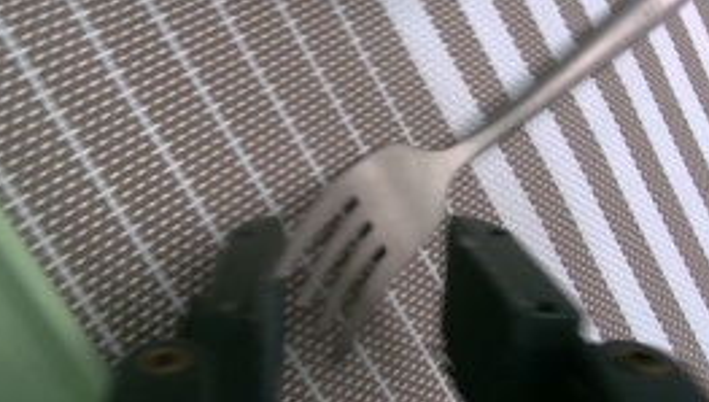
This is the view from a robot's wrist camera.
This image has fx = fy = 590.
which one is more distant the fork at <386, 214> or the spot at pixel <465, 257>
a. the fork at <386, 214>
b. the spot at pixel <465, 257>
a
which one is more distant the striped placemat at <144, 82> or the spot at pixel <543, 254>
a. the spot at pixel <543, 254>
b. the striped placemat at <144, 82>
a
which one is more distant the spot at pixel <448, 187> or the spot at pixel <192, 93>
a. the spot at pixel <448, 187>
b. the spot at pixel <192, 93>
a
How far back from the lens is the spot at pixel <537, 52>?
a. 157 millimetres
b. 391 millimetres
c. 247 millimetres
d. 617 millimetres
a
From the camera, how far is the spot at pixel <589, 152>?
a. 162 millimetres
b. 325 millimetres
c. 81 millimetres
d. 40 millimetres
a
